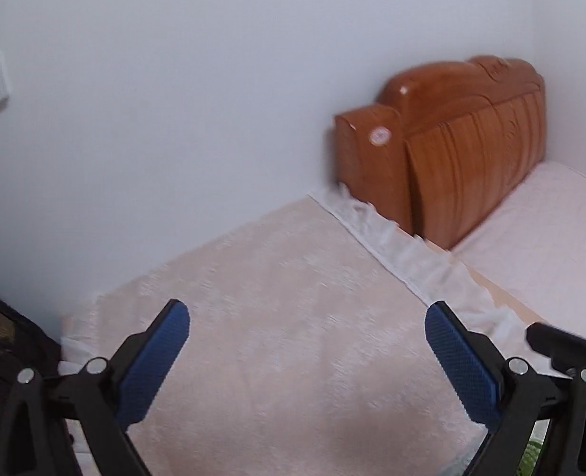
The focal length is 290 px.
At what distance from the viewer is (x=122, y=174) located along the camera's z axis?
18.06 inches

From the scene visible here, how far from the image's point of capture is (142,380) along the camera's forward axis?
0.072 m

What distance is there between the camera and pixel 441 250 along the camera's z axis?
484mm

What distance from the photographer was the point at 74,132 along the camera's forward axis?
37.0 cm

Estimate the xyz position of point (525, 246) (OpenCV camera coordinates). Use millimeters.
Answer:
(829, 38, 800)

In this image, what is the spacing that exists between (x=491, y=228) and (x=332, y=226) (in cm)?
71.9

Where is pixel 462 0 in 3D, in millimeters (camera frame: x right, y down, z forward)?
(548, -773, 589)

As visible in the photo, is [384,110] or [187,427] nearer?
[187,427]

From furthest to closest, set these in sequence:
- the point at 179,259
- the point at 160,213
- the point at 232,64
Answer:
the point at 179,259, the point at 160,213, the point at 232,64

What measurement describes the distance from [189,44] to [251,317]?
474 mm

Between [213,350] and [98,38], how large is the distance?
540 mm

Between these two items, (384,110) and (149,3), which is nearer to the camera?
(149,3)

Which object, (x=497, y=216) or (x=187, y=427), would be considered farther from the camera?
(x=497, y=216)

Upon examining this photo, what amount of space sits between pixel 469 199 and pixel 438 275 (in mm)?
494

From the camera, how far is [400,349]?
0.364m

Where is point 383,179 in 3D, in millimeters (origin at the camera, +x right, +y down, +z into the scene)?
(201, -130, 621)

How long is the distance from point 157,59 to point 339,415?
596 millimetres

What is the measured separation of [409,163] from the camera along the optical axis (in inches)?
24.96

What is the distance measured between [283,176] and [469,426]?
0.582 m

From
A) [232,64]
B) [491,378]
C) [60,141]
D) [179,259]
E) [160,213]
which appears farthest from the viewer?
[179,259]

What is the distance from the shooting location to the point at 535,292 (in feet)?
2.168

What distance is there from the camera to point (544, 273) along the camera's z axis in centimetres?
69.9

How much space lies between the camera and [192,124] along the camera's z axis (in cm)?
48.1
